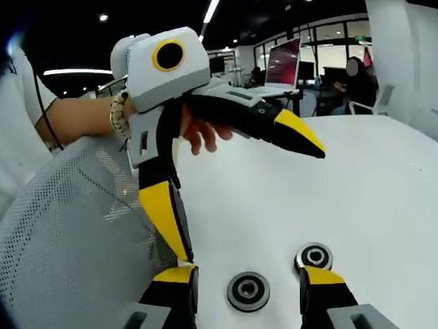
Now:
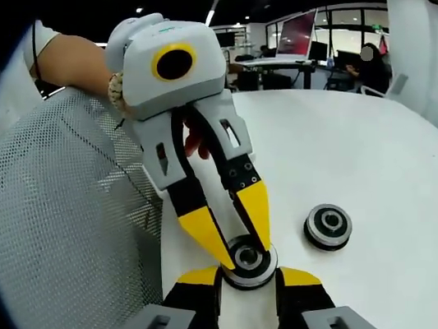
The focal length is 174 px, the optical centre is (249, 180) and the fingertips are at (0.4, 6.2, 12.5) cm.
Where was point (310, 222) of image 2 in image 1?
[298, 258]
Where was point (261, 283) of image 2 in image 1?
[258, 306]
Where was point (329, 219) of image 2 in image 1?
[313, 255]
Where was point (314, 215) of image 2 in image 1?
[301, 253]
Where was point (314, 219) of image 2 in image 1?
[301, 256]
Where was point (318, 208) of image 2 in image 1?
[305, 246]
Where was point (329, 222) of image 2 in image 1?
[313, 258]
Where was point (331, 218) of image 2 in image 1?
[315, 254]
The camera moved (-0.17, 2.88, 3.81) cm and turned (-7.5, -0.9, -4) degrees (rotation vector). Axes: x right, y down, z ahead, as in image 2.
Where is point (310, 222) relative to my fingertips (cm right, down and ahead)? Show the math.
Match in image 1: (298, 258)
Lens distortion: too large to triangulate
Estimated depth ~ 13.4 cm
Right of the camera ~ 5.0 cm
Down from the camera ~ 3.4 cm
Offset = (right, down, depth) - fingertips = (5.0, 3.4, 13.4) - (0.4, 6.2, 12.5) = (4.6, -2.8, 0.9) cm
Would the fingertips close on that exact spot? no
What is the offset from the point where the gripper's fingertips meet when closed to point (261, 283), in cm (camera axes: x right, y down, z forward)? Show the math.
Match in image 1: (258, 306)
Lens distortion: too large to triangulate
Estimated depth ~ 10.6 cm
Right of the camera ~ 0.8 cm
Down from the camera ~ 7.2 cm
Offset = (right, down, depth) - fingertips = (0.8, 7.2, 10.6) - (0.4, 6.2, 12.5) = (0.4, 1.0, -1.9) cm
Would the fingertips close on that exact spot? yes
